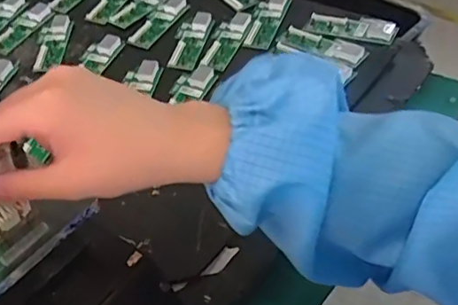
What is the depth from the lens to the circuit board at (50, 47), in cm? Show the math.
Edges: (59, 14), (45, 72)
True size across the view ≈ 7.2 cm
Size in pixels = √((59 - 45)² + (72 - 14)²) = 60 px
Focal length ≈ 550 px
Distance from the camera = focal length × true size / size in pixels = 550 × 7.2 / 60 = 66.0 cm
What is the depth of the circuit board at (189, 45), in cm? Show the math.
Edges: (202, 11), (178, 70)
True size across the view ≈ 7.4 cm
Size in pixels = √((202 - 178)² + (70 - 11)²) = 64 px
Distance from the camera = focal length × true size / size in pixels = 550 × 7.4 / 64 = 63.6 cm
